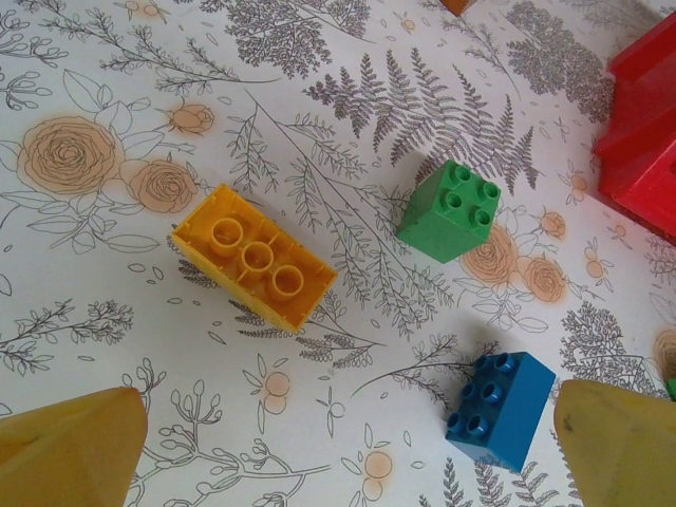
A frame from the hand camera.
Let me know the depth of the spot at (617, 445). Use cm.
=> 7.3 centimetres
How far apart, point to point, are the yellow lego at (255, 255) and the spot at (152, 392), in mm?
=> 69 millimetres
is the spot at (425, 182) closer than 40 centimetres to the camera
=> yes
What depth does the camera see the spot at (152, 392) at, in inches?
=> 6.5 inches
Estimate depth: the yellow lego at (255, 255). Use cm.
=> 17.6 centimetres
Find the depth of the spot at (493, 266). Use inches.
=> 9.3 inches
